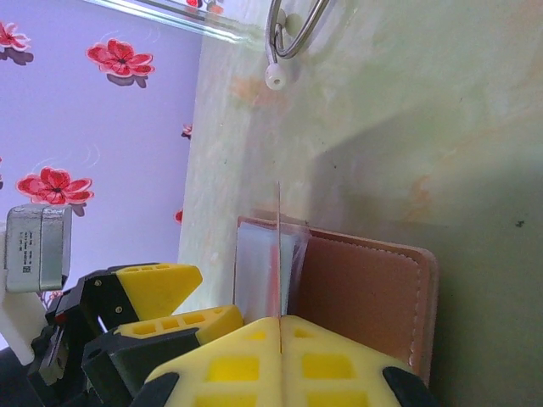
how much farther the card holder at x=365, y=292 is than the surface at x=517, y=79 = 29 millimetres
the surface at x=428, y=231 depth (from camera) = 86 millimetres
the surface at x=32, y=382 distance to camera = 156 millimetres
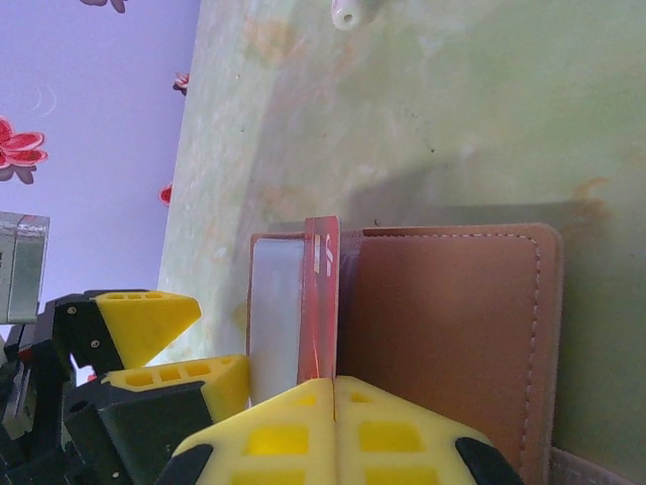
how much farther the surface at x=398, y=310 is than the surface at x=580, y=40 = 22 millimetres
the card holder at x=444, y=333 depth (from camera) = 88 millimetres
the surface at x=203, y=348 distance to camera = 302 millimetres
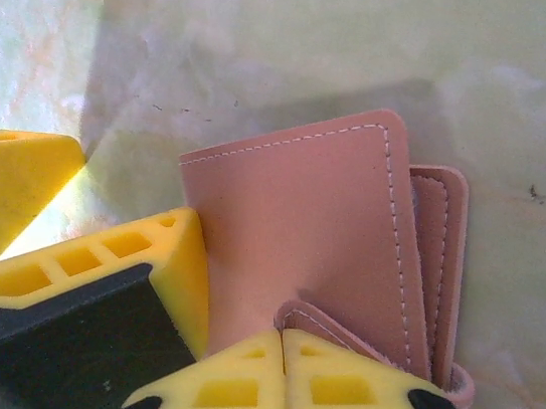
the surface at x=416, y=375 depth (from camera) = 80 millimetres
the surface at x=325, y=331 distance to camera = 90 millimetres
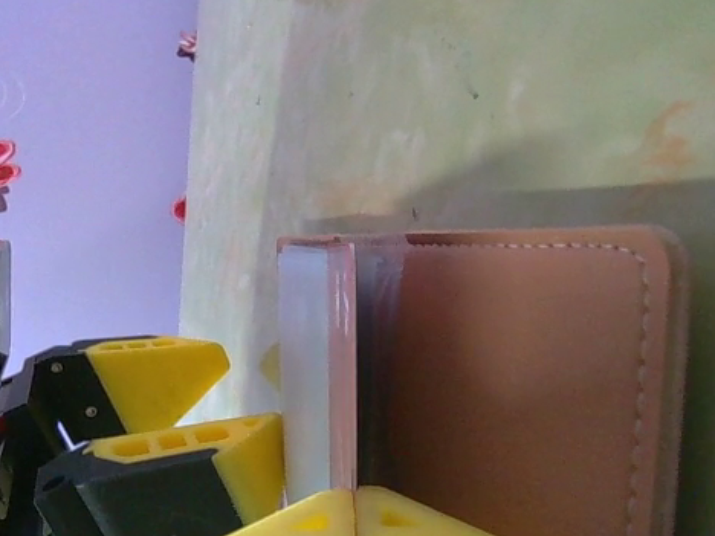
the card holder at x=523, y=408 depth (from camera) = 86 millimetres
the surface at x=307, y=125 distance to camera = 216 millimetres
